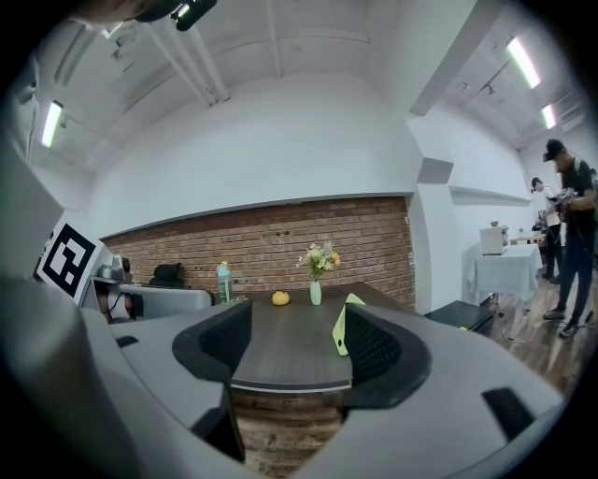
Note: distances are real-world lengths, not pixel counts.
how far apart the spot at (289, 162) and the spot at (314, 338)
109.6 centimetres

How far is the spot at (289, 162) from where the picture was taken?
101.4 centimetres

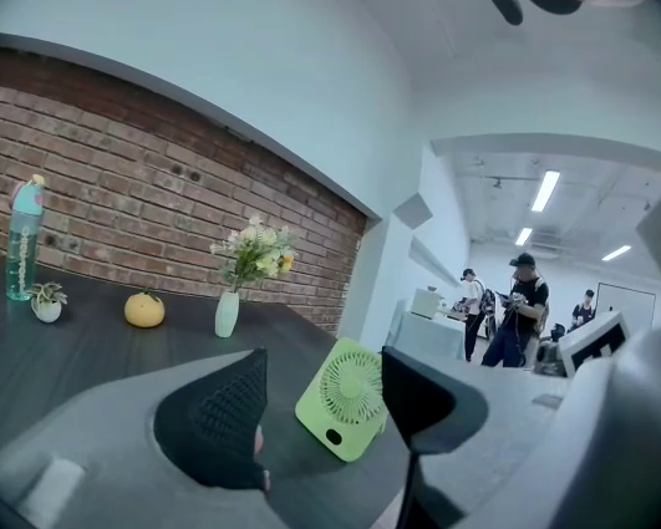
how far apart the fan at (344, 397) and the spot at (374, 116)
140.5 centimetres

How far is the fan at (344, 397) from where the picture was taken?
26.1 centimetres

